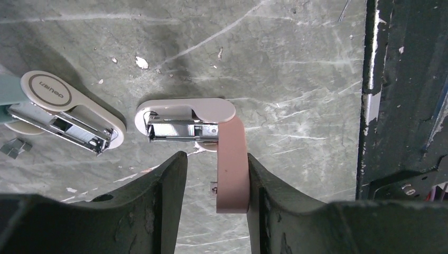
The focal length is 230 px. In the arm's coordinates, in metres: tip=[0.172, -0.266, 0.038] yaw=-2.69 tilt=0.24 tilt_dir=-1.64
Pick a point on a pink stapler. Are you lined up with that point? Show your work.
Pink stapler: at (199, 121)
Where the gripper would land: (212, 142)
Error right in the picture ≈ -0.008 m
Error up in the picture ≈ 0.018 m
Picture right, in the arm's axes = (cos(yaw), sin(yaw)) = (cos(-2.69), sin(-2.69)) = (-0.900, -0.436)
Picture up, in the arm's axes = (-sin(yaw), cos(yaw)) = (0.436, -0.900)
Move = error right × picture right + error up × picture up = -0.008 × (-0.900, -0.436) + 0.018 × (0.436, -0.900) = (0.015, -0.013) m
New position = tip + move = (0.172, -0.266) + (0.015, -0.013) = (0.187, -0.279) m
Length of the move = √(0.015² + (-0.013)²) = 0.01985 m
Lined up (within 0.02 m)? 0.01985 < 0.02, so yes
